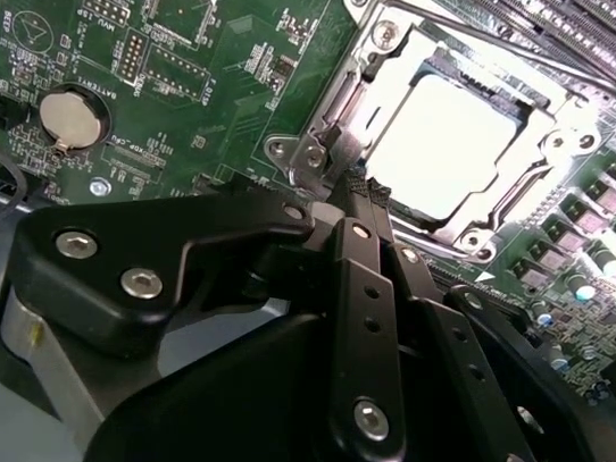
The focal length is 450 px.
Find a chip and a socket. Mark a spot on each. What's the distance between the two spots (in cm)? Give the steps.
Chip: at (443, 149), depth: about 15.2 cm
Socket: at (460, 132), depth: about 14.9 cm
Offset in the image plane: about 0.7 cm
Depth offset = 15.2 - 14.9 = 0.3 cm
Total distance = sqrt(offset in the image plane^2 + depth offset^2) = sqrt(0.7^2 + 0.3^2) = 0.8 cm
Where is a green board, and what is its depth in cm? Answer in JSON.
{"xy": [189, 30], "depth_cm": 14.0}
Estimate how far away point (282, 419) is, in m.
0.066
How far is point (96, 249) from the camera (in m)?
0.074
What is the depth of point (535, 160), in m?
0.158
